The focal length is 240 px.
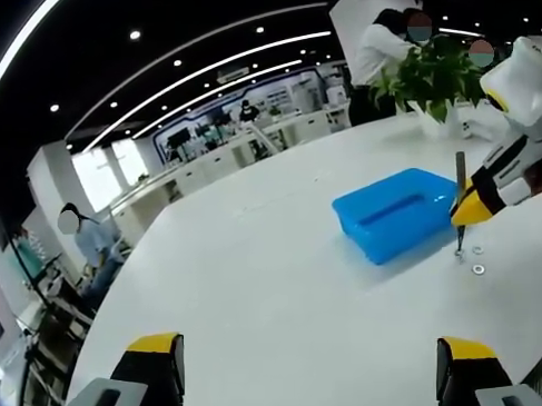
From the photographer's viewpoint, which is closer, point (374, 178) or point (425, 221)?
point (425, 221)

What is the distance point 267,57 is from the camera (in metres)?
4.547

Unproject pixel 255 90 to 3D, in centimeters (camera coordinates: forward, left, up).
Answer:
(486.1, 43.1, 251.8)

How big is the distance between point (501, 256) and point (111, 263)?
2158mm

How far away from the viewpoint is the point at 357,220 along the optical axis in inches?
13.76

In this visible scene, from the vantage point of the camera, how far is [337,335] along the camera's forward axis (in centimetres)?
20.2

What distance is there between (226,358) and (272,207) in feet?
1.238

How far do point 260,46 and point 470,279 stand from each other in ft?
16.319

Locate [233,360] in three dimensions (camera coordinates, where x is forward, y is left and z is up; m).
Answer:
(0.220, 0.050, -0.175)

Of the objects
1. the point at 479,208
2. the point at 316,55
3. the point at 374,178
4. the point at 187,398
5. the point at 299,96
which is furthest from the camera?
the point at 316,55

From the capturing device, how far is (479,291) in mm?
155

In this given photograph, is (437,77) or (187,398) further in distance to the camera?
(437,77)

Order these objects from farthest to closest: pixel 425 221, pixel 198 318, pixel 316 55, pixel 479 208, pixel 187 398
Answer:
pixel 316 55, pixel 198 318, pixel 425 221, pixel 187 398, pixel 479 208

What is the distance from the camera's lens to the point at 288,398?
0.158m

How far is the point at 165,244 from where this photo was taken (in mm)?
647

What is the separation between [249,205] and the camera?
62.8 cm

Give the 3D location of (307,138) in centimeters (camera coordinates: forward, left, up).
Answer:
(269.9, -41.7, 77.1)

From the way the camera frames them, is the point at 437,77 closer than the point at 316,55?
Yes

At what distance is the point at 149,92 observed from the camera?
4.131 meters

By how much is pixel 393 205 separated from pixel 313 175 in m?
0.318

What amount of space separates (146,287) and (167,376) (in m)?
0.486

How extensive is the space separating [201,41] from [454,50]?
13.282 feet

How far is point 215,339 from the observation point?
25.9 centimetres
